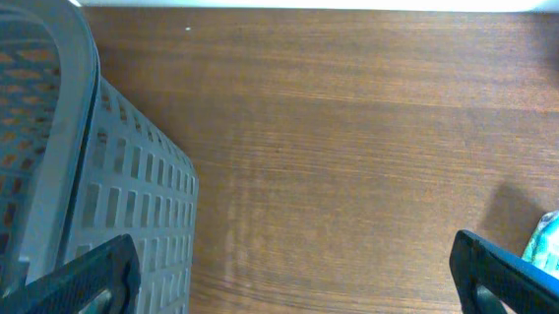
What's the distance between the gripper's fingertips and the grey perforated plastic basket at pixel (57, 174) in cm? 13.7
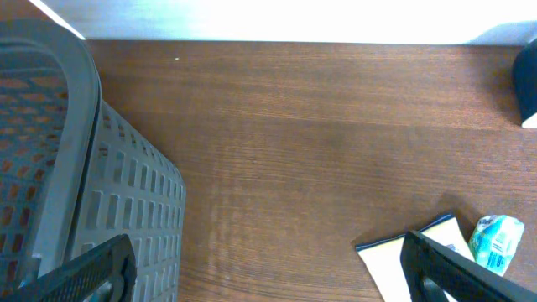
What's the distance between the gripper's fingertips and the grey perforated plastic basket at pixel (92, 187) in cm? 15.7
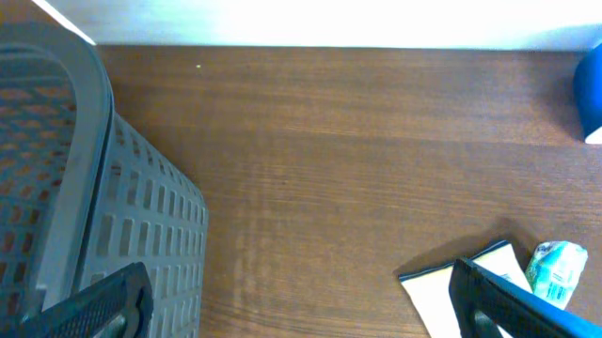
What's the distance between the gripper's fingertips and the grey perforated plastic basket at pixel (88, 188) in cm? 13.8
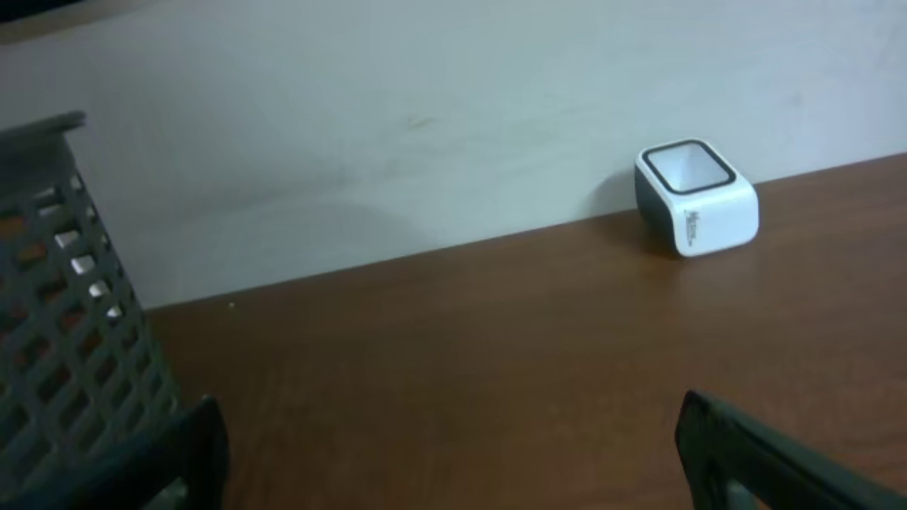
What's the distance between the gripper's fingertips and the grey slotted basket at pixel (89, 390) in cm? 32.6
